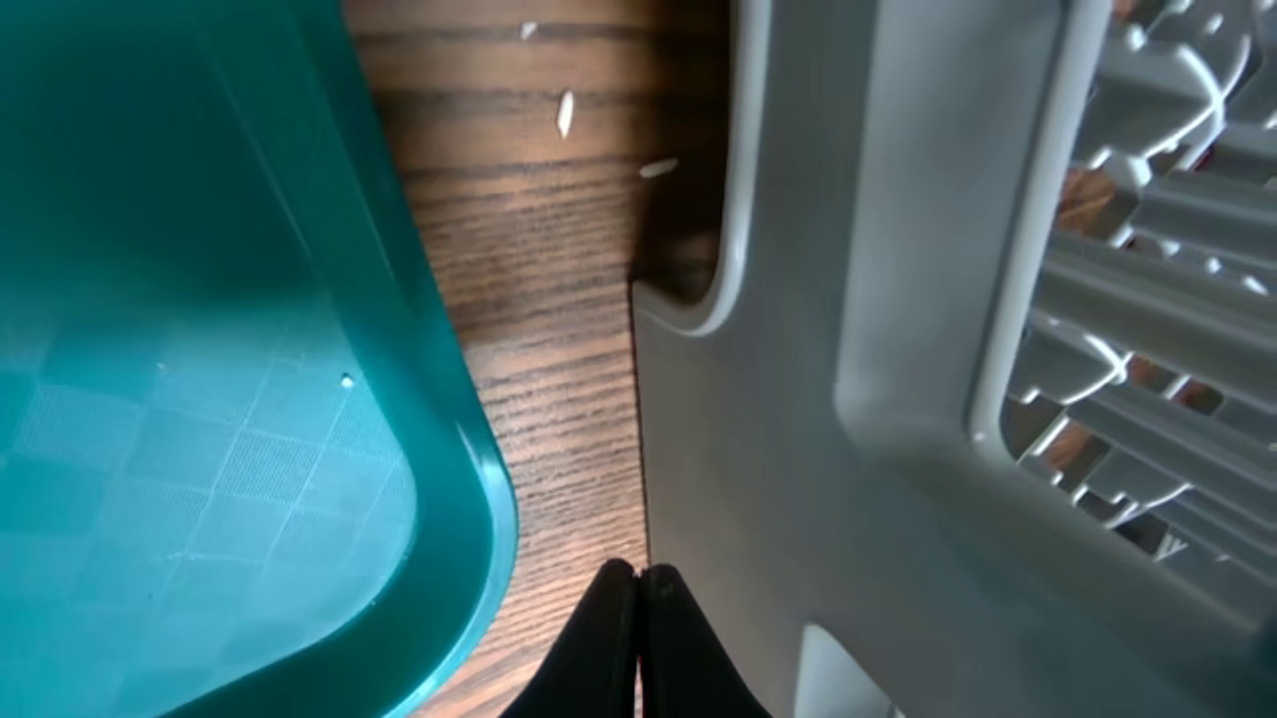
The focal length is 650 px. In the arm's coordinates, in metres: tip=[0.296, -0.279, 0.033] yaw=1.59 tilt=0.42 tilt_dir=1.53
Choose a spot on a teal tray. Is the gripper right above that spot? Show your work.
Teal tray: at (180, 397)
Spot straight below the gripper: (550, 439)
Error right in the image ≈ -0.058 m
Error up in the image ≈ 0.022 m
Image right, in the arm's axes = (cos(yaw), sin(yaw)) = (cos(1.59), sin(1.59)) = (-0.019, 1.000)
Image up, in the arm's axes = (-sin(yaw), cos(yaw)) = (-1.000, -0.019)
Move = error right · image right + error up · image up = -0.058 · (-0.019, 1.000) + 0.022 · (-1.000, -0.019) = (-0.021, -0.058) m
Target = tip + move = (0.296, -0.279) + (-0.021, -0.058) = (0.275, -0.337) m
Length of the move = √((-0.021)² + (-0.058)²) = 0.062 m
Lined up (within 0.02 m)? 0.062 ≥ 0.02, so no
